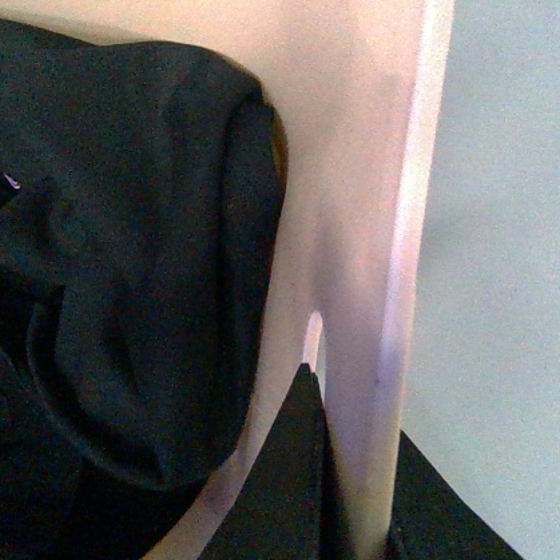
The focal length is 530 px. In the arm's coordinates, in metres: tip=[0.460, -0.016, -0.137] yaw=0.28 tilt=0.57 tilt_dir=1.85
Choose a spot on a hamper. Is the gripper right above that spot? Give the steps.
Hamper: pixel (40, 267)
Going straight down, the gripper lands at: (278, 314)
Gap right in the image ≈ -0.100 m
Gap up in the image ≈ 0.021 m
Image right, in the arm's axes = (cos(yaw), sin(yaw)) = (cos(0.28), sin(0.28)) = (0.961, 0.276)
Image up, in the arm's axes = (-sin(yaw), cos(yaw)) = (-0.276, 0.961)
Move = gap right * image right + gap up * image up = -0.100 * (0.961, 0.276) + 0.021 * (-0.276, 0.961) = (-0.102, -0.007) m
Target = tip + move = (0.460, -0.016) + (-0.102, -0.007) = (0.358, -0.023) m
Distance to move = sqrt((-0.102)^2 + (-0.007)^2) = 0.102 m
Lined up (within 0.02 m)? 0.102 >= 0.02, so no
